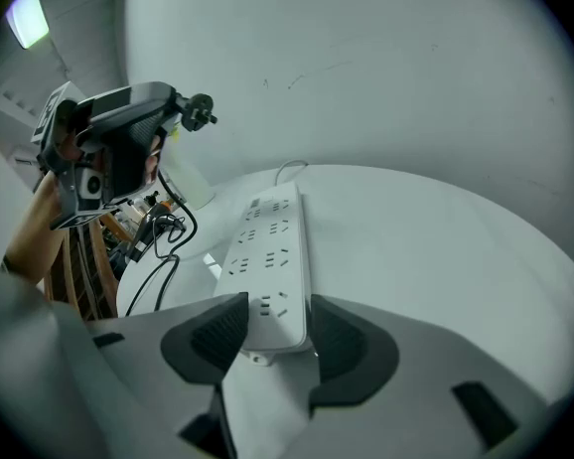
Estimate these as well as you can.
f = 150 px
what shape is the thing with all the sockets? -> It's a long, flat rectangle with rounded corners.
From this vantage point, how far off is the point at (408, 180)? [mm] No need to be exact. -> 204
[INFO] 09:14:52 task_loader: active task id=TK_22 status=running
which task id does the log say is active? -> TK_22
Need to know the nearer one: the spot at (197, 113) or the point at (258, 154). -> spot at (197, 113)
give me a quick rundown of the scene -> A white power strip lies on a round white table against a pale wall, with the dark gripper jaws in front of it. On the left, a hand holds up a grey and black device with a small dark piece at its tip. Dark cables run across the left side of the table.
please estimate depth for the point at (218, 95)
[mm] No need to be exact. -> 366
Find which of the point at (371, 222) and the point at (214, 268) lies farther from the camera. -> point at (214, 268)
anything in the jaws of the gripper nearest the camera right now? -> Can't tell for sure; the power strip is between or just past the jaws.
